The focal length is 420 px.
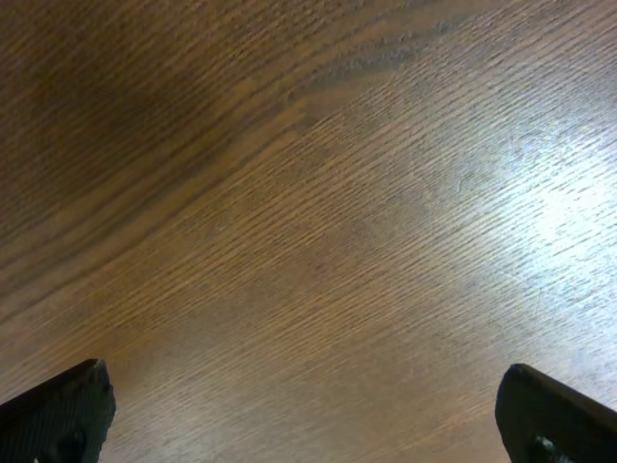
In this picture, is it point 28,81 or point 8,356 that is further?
point 8,356

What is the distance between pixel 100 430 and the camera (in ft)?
0.299

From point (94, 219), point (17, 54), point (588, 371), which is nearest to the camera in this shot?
point (17, 54)

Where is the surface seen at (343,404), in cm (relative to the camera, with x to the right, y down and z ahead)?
(1.8, 9.0, 21.8)

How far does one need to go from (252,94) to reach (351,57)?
3.9 centimetres

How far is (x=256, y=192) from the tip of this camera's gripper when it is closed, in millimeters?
93

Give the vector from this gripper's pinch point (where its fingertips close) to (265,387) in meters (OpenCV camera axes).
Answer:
(-0.021, 0.044, 0.115)

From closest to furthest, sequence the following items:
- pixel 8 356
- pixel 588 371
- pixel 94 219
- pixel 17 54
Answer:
pixel 17 54, pixel 94 219, pixel 8 356, pixel 588 371

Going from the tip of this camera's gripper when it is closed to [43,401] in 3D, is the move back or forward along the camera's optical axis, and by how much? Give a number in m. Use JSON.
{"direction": "back", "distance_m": 0.024}

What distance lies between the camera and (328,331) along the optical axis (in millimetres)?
199

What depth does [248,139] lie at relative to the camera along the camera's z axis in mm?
162

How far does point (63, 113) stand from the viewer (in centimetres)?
15.5

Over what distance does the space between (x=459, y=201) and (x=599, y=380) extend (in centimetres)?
13.6

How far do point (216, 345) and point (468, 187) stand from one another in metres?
0.135

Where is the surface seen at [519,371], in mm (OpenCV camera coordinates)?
(45, 30, 88)

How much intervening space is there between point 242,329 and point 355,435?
91 mm

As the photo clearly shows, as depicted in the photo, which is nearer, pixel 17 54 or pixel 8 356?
pixel 17 54

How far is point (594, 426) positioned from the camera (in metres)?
0.066

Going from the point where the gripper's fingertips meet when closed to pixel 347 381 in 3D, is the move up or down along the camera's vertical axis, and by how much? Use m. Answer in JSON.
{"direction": "down", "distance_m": 0.041}

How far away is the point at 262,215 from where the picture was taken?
17.5cm

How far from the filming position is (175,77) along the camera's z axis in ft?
0.500

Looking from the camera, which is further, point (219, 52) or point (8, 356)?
point (8, 356)

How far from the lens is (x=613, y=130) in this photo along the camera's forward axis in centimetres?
16.8

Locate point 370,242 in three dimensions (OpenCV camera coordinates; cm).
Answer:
(2.7, 0.5, 18.2)

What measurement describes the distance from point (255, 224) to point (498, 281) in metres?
0.115

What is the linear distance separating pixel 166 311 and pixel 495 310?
6.10 inches

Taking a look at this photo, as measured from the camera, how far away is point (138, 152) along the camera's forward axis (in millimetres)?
162
